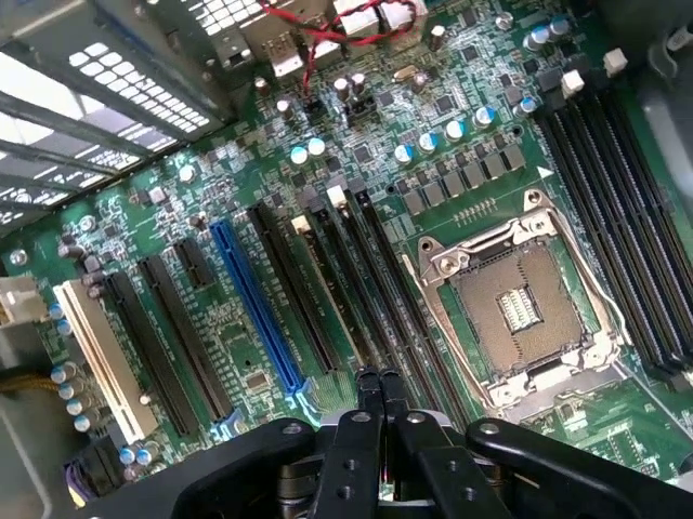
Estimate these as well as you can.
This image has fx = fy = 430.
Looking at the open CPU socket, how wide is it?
About 3 in.

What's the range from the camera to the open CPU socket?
8 in, roughly.

